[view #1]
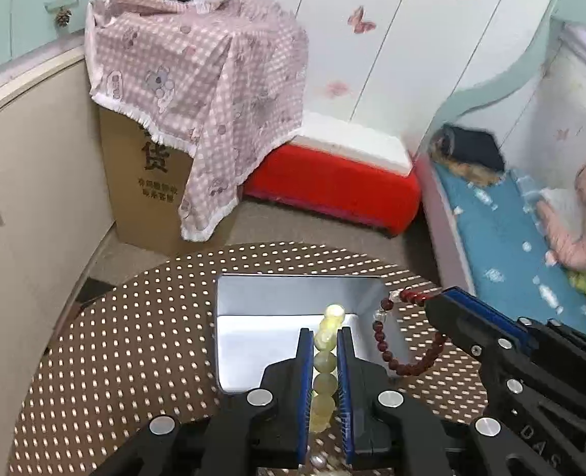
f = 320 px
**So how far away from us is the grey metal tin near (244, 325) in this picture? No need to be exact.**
28 cm.

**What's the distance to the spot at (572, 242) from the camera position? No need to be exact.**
96 cm.

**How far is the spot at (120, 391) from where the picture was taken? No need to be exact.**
21 cm.

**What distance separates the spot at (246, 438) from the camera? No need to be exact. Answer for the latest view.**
6 cm.

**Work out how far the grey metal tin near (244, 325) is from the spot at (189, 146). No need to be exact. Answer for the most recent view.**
59 cm.

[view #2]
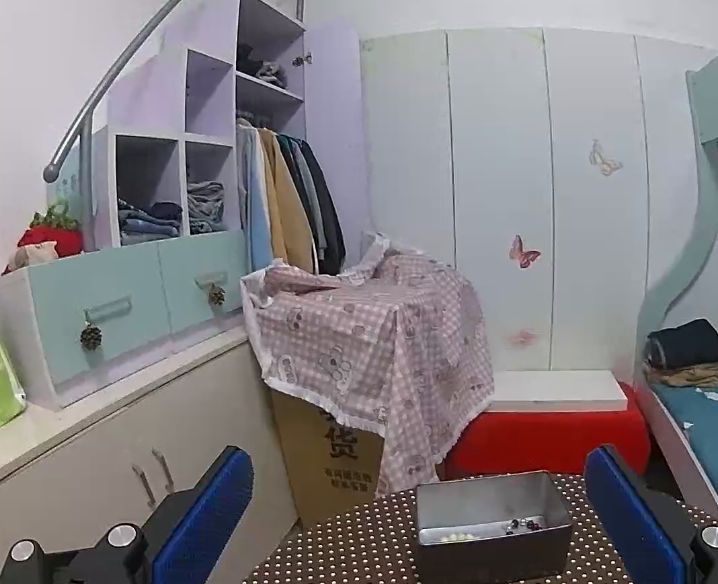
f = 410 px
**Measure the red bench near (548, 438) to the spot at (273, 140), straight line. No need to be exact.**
142 cm.

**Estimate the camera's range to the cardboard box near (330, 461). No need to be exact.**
117 cm.

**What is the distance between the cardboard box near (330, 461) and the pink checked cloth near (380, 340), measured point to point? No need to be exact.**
46 cm.

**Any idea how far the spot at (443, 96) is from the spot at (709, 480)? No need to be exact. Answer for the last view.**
163 cm.

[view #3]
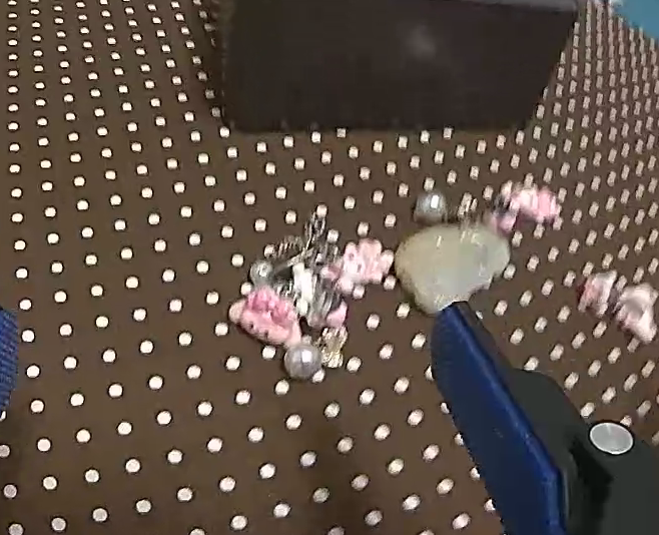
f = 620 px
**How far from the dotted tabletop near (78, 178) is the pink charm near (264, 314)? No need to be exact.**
9 cm.

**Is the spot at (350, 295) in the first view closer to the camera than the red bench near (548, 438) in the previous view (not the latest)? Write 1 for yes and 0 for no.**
1

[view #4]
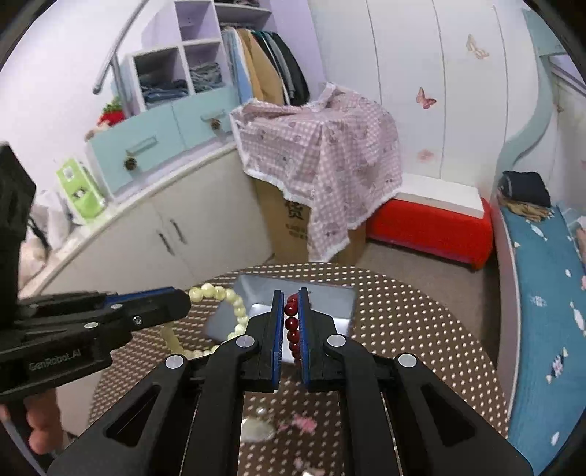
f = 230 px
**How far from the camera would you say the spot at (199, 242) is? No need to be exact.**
93 cm.

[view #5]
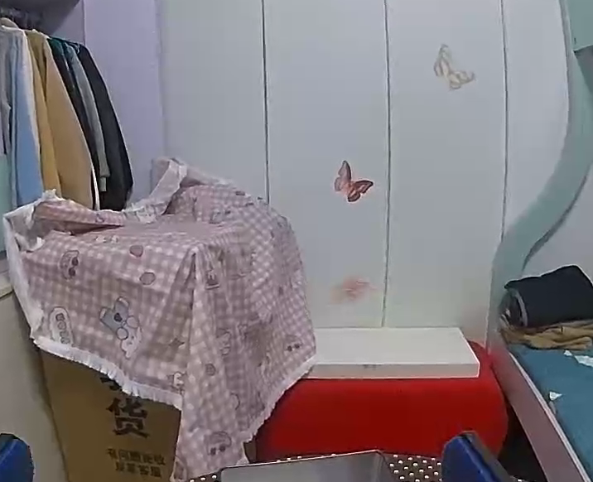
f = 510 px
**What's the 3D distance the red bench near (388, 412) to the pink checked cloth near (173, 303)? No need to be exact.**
79 cm.

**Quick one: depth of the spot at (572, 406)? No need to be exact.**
108 cm.

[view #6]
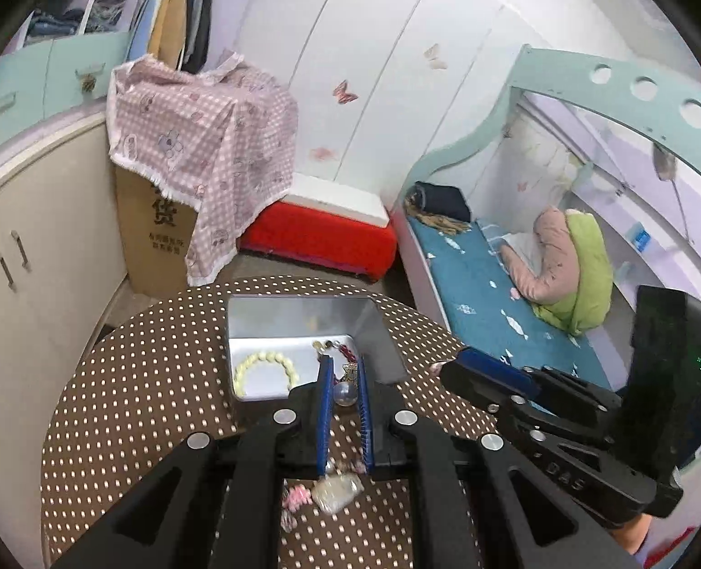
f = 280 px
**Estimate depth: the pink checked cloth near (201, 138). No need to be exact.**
58 cm.

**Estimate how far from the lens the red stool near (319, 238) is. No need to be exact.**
134 cm.

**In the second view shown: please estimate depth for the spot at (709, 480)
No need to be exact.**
67 cm.

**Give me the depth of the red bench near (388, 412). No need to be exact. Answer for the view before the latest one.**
143 cm.

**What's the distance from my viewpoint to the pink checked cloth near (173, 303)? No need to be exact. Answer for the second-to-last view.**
96 cm.

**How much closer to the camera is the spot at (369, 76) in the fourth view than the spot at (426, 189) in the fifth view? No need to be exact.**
65 cm.

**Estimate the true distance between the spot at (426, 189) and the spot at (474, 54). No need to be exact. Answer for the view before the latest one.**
49 cm.

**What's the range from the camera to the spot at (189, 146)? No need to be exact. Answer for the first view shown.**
74 cm.

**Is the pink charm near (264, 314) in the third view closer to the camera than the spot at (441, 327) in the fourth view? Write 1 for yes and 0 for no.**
1

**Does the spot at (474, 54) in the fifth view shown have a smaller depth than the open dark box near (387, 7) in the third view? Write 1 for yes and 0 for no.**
0

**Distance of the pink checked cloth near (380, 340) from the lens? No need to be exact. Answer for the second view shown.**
99 cm.

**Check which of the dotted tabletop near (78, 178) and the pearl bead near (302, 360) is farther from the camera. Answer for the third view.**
The dotted tabletop.

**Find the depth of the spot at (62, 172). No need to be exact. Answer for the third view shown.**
21 cm.

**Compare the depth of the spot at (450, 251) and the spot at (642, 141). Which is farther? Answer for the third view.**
The spot at (642, 141).

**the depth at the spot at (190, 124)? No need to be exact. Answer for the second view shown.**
130 cm.

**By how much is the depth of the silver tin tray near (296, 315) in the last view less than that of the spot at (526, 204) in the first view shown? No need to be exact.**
100 cm.

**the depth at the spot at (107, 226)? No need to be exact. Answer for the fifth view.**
126 cm.

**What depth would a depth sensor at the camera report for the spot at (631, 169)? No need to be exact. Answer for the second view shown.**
133 cm.

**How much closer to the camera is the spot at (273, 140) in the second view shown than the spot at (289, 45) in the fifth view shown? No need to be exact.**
24 cm.

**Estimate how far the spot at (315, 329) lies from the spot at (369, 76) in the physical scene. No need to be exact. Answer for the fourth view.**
146 cm.

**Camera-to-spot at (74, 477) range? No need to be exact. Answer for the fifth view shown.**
116 cm.

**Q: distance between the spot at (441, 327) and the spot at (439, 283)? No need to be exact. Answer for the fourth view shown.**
106 cm.

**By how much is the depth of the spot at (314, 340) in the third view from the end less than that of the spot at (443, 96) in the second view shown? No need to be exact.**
148 cm.

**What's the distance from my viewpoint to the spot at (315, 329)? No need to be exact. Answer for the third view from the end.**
9 cm.

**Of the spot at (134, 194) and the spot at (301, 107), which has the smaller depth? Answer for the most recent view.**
The spot at (134, 194).

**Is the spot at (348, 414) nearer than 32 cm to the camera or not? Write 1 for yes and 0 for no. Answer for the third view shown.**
1

